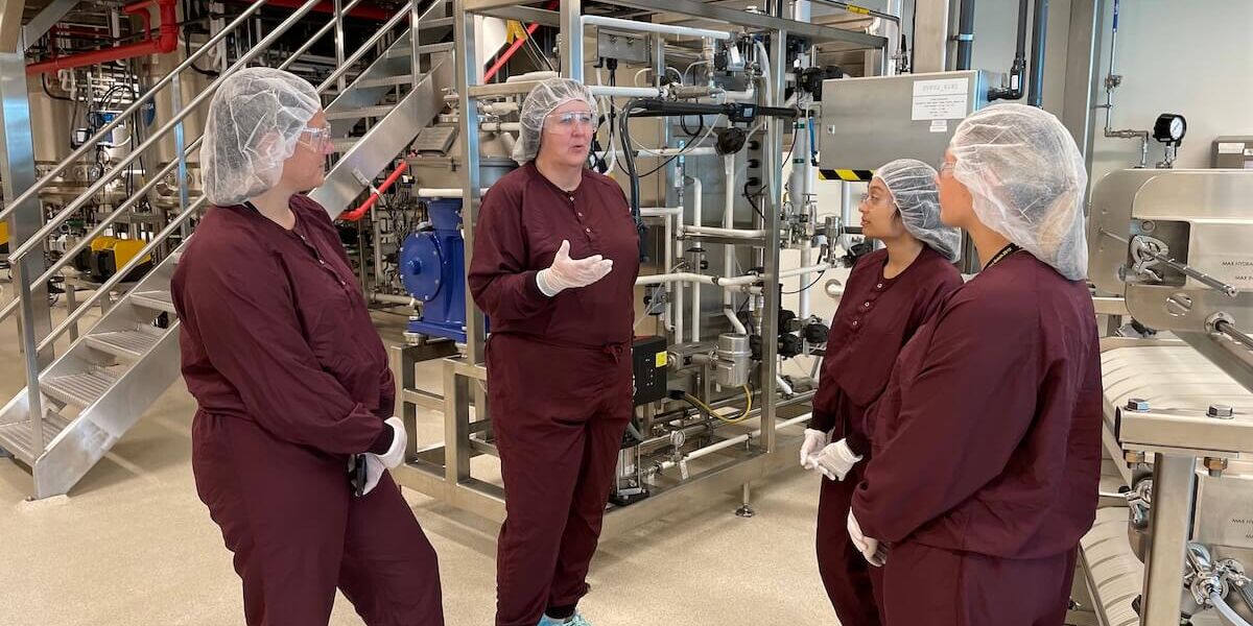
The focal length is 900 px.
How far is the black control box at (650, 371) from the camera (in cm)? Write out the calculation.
Edge pixels: (650, 335), (650, 403)
Physical span ~ 23.1 cm
Span in pixels = 403 - 335 = 68 px
Depth = focal length * physical span / span in pixels = 900 * 23.1 / 68 = 305.7 cm
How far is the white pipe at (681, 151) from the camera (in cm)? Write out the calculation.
Edge pixels: (635, 154), (716, 150)
Physical span ~ 30.3 cm
Span in pixels = sqrt((716 - 635)**2 + (154 - 150)**2) = 81 px
Depth = focal length * physical span / span in pixels = 900 * 30.3 / 81 = 336.7 cm
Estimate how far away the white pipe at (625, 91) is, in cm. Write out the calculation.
Edge pixels: (589, 90), (662, 93)
Physical span ~ 23.3 cm
Span in pixels = sqrt((662 - 589)**2 + (93 - 90)**2) = 73 px
Depth = focal length * physical span / span in pixels = 900 * 23.3 / 73 = 287.3 cm
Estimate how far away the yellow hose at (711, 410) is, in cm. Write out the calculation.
Edge pixels: (683, 399), (751, 390)
Physical span ~ 28.5 cm
Span in pixels = sqrt((751 - 683)**2 + (399 - 390)**2) = 69 px
Depth = focal length * physical span / span in pixels = 900 * 28.5 / 69 = 371.7 cm
